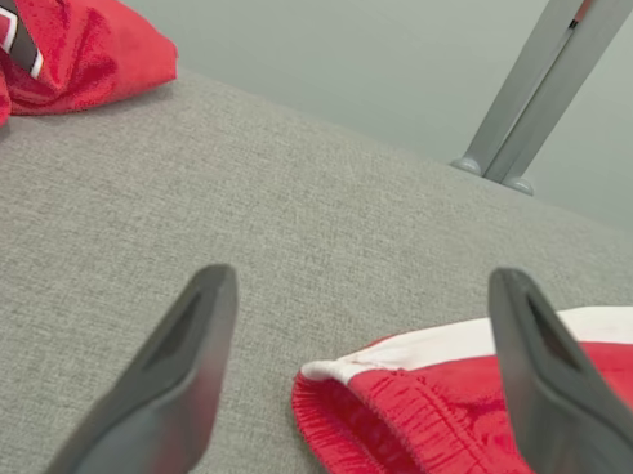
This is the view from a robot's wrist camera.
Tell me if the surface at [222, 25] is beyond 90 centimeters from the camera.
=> no
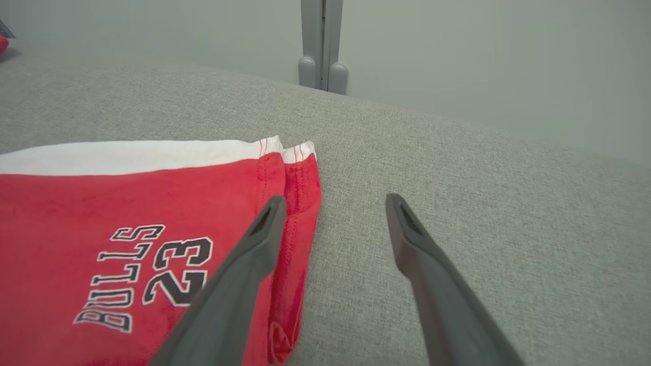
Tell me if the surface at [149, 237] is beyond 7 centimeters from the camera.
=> yes
